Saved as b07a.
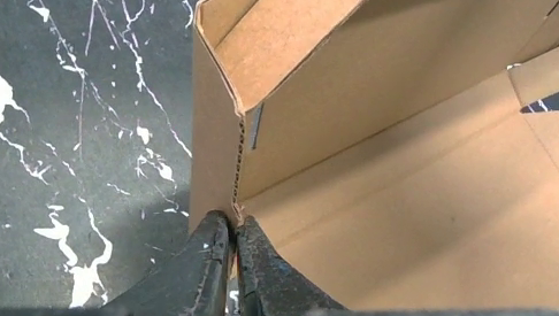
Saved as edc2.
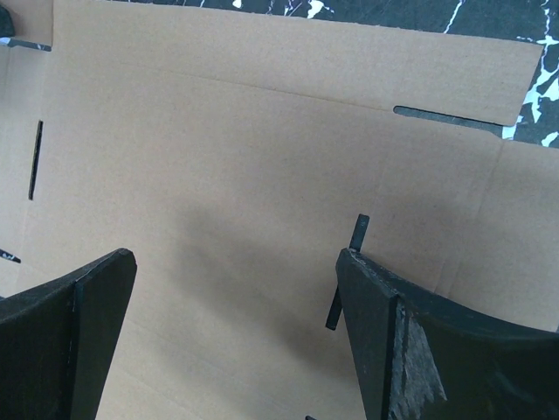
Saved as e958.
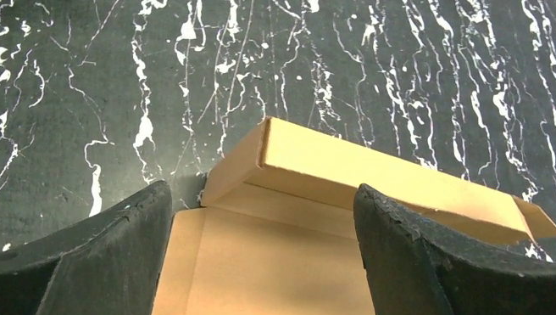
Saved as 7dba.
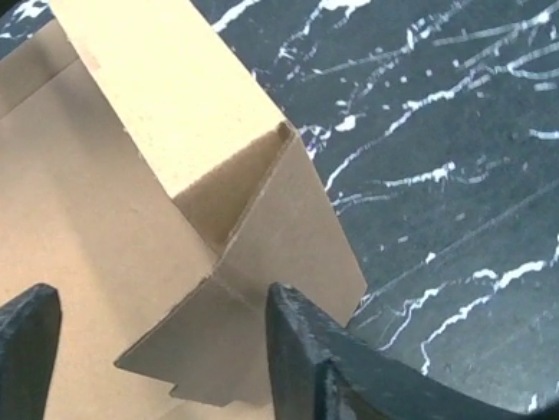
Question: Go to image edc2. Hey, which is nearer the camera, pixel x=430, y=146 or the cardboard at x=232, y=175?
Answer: That's pixel x=430, y=146.

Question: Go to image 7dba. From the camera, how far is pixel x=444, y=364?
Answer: Depth: 232 millimeters.

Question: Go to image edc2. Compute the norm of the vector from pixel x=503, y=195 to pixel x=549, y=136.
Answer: It comes to 23 millimeters.

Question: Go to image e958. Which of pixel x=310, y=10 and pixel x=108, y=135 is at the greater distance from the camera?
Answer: Pixel x=310, y=10, by depth.

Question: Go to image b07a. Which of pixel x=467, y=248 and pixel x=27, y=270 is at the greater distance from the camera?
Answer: It's pixel x=467, y=248.

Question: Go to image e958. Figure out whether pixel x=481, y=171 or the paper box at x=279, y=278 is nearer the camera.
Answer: The paper box at x=279, y=278, it seems.

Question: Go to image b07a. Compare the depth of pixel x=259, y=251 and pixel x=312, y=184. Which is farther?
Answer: Probably pixel x=312, y=184.

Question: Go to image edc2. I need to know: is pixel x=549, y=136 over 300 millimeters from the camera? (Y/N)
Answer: N

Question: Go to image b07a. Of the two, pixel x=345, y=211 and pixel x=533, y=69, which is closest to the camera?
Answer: It's pixel x=345, y=211.

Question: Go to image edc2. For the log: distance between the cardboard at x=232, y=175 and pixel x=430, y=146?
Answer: ~83 millimeters

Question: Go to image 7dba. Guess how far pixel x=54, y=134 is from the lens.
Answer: Its depth is about 317 millimeters.

